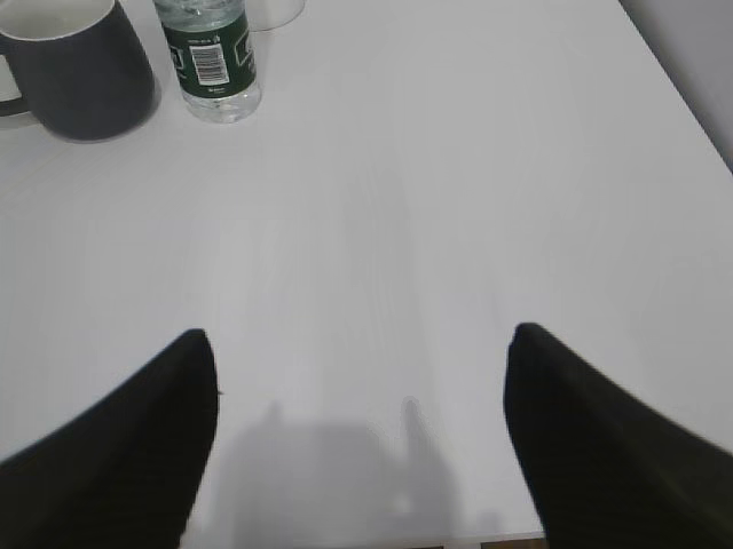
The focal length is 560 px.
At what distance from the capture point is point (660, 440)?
77 mm

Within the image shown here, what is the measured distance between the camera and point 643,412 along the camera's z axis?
8.5 cm

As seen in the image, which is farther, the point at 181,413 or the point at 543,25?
the point at 543,25

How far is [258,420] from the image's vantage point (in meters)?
0.286

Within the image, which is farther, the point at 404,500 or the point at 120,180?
the point at 120,180

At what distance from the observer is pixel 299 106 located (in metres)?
0.426

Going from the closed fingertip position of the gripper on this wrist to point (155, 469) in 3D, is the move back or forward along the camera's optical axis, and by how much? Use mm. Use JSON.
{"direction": "back", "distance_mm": 33}

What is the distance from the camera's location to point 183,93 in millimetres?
404

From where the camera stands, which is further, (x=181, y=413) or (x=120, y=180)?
(x=120, y=180)

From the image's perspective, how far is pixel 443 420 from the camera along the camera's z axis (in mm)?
287

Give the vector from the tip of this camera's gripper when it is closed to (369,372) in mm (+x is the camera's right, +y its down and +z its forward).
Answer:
(1, 38, 180)

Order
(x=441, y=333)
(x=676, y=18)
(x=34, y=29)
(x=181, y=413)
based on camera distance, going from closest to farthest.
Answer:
(x=181, y=413)
(x=441, y=333)
(x=34, y=29)
(x=676, y=18)

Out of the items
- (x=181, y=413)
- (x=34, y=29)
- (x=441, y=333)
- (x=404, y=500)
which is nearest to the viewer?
(x=181, y=413)

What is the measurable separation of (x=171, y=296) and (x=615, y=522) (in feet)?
0.962

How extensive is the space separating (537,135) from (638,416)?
352mm

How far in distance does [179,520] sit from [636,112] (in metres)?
0.426

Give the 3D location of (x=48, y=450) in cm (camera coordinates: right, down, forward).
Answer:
(-4.2, 2.6, 7.5)

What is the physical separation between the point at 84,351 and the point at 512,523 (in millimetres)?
237

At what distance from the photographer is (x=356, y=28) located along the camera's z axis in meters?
0.490

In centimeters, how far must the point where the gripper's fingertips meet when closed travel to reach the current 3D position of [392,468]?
17.1

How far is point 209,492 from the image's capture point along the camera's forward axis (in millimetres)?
267

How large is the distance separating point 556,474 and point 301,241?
0.270 metres

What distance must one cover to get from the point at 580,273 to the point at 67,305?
0.985ft

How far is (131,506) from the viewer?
79mm

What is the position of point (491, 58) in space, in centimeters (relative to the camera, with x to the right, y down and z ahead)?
(10.0, -15.9, 46.1)

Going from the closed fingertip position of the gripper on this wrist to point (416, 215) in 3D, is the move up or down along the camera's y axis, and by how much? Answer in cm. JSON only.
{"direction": "up", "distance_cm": 5.0}

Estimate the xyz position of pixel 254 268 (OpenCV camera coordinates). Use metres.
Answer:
(-0.069, 0.009, 0.340)
